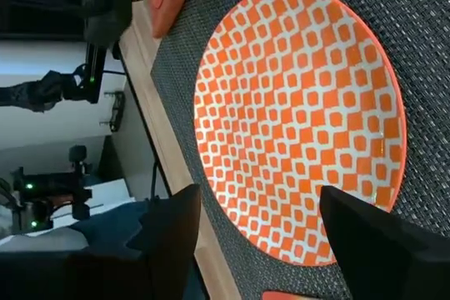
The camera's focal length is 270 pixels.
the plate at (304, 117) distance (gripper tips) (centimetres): 10.7
